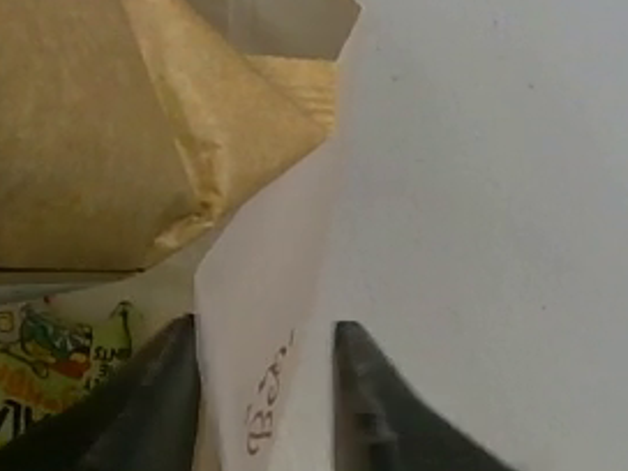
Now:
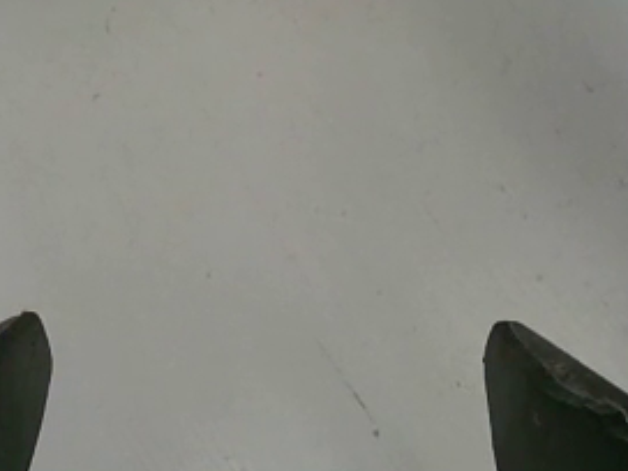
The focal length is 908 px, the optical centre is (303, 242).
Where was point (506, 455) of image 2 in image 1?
on the gripper
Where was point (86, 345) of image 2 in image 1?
out of view
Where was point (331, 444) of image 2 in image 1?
out of view
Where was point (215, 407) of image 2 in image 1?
out of view
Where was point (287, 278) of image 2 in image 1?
out of view
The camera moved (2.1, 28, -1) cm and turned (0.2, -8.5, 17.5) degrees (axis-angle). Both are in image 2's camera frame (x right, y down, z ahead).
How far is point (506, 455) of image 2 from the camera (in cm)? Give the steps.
Match in image 1: it moves with the camera, so can't triangulate
Estimated depth ≈ 13.7 cm
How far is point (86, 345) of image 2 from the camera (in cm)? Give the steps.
Match in image 1: out of view, so can't triangulate
Estimated depth ≈ 36.0 cm
